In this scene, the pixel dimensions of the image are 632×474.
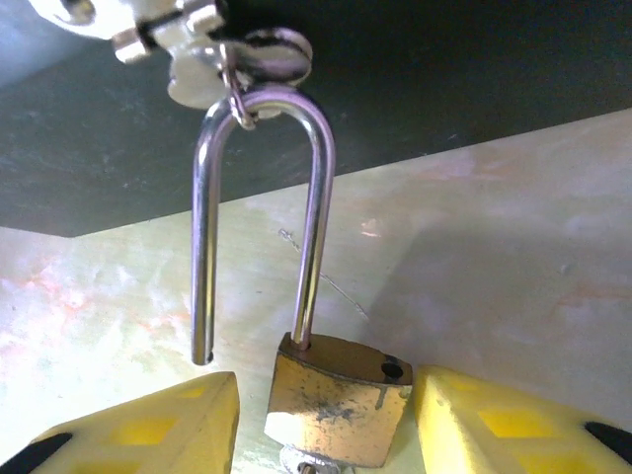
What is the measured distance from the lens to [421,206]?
0.336 ft

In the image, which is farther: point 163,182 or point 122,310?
point 122,310

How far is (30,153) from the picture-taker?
7.9 cm

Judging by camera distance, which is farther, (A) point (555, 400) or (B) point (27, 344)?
(B) point (27, 344)

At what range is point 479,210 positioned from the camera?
0.318 feet

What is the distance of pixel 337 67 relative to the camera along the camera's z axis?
6.2 cm

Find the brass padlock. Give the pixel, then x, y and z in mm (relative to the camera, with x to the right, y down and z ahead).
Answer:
[335,400], at (4, 36, 85)

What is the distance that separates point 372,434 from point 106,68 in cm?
8.7

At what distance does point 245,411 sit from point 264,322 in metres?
0.026

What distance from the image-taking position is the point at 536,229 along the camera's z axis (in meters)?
0.092

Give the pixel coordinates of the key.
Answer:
(314, 462)

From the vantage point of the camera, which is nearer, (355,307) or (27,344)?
(355,307)

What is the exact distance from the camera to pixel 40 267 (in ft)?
0.498

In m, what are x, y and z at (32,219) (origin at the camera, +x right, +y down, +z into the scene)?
(-0.091, -0.006, 0.120)

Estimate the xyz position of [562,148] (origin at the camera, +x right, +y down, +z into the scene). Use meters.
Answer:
(0.059, -0.022, 0.092)

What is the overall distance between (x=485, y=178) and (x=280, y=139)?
0.173ft

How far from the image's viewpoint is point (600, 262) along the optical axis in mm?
86

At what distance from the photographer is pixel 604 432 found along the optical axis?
61mm

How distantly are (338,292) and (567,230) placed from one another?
0.058 m
